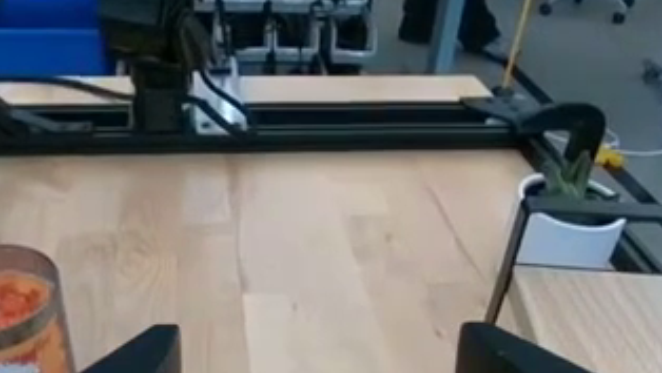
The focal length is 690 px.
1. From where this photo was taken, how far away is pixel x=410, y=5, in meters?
3.20 m
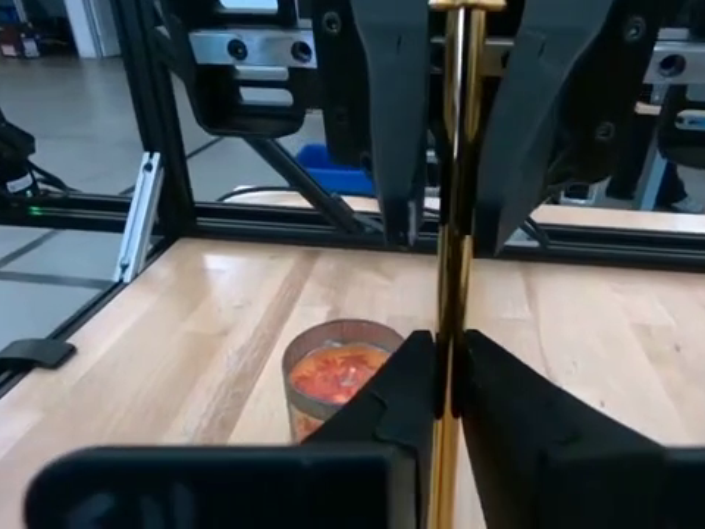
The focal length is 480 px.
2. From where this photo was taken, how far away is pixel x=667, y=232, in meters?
0.57 m
